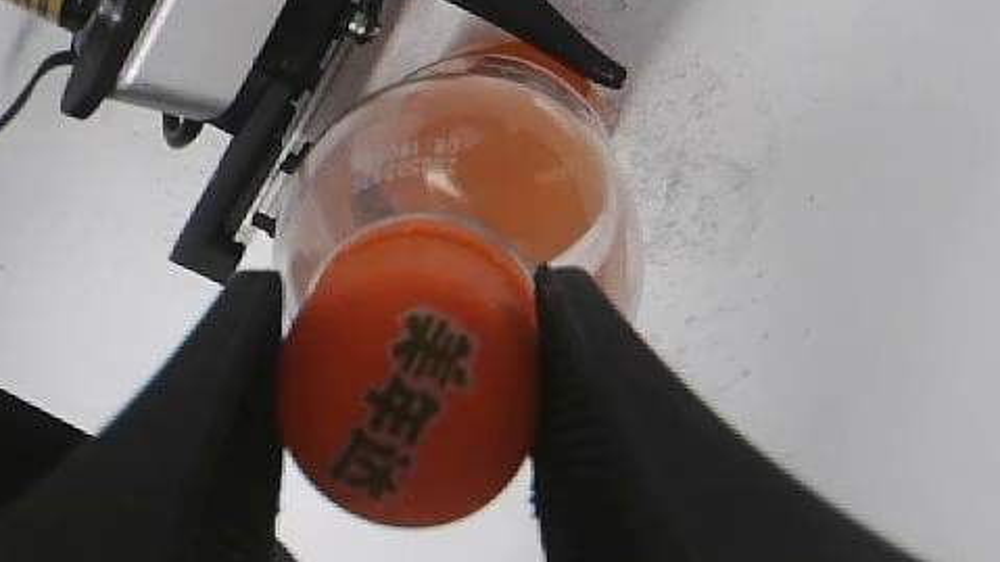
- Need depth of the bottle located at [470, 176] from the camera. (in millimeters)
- Roughly 143 mm
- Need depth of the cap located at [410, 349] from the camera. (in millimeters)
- Roughly 104 mm
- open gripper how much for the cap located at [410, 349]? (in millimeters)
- Roughly 27 mm
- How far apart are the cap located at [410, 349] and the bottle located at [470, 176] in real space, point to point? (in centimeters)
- Roughly 4.3 cm
